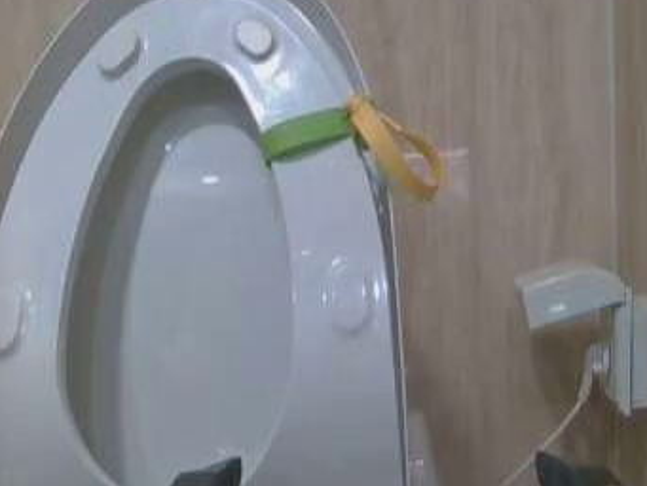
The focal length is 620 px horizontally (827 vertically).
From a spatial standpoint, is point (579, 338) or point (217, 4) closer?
point (217, 4)

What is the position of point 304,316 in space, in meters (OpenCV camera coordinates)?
(-0.015, 0.045, 0.504)

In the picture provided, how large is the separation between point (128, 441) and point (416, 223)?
450mm

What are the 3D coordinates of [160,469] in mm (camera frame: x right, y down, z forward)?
(-151, 158, 571)

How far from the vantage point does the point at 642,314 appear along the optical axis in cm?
66.5

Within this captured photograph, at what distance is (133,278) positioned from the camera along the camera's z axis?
59.6 centimetres

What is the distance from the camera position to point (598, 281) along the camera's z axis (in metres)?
0.686

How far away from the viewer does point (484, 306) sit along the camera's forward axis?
840mm

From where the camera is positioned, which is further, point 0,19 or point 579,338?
point 0,19

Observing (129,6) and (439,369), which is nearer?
(129,6)

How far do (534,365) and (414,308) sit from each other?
178 millimetres

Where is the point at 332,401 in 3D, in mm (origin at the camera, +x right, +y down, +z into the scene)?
(8, 95, 489)

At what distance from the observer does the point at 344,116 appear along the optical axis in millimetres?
543

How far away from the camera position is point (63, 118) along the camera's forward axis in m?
0.604

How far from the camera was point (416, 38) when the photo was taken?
0.850 m

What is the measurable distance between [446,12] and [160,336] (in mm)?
514

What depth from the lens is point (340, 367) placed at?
1.610ft

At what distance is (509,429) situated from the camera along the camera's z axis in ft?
2.730

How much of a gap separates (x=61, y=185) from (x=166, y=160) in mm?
95

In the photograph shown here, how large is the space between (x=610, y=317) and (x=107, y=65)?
58.2 centimetres

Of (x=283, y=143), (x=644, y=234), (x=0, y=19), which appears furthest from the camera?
(x=0, y=19)

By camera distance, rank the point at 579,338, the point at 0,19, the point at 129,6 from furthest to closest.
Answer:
the point at 0,19
the point at 579,338
the point at 129,6

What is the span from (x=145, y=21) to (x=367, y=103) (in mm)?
245
